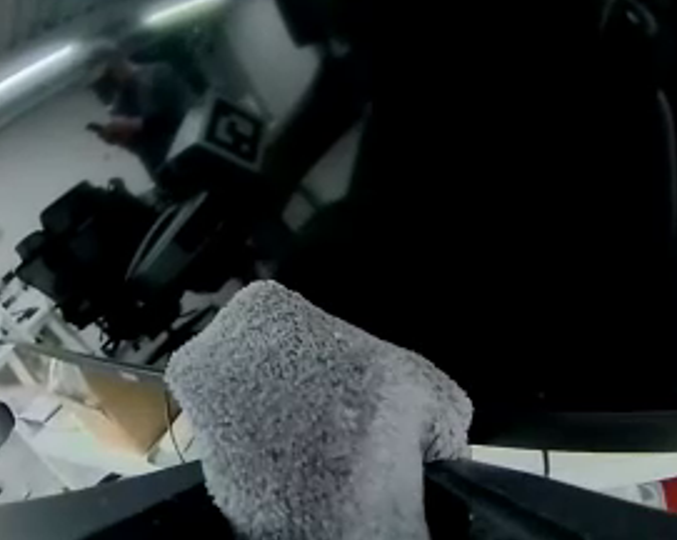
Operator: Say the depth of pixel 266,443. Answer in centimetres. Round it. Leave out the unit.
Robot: 7
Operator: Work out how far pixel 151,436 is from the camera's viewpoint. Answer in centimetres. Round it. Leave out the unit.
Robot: 81
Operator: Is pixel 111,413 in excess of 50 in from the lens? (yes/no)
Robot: no
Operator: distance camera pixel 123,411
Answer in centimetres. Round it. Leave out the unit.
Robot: 77
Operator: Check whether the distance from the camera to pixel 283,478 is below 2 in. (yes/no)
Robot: no
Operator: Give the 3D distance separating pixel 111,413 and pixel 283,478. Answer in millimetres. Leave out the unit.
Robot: 889
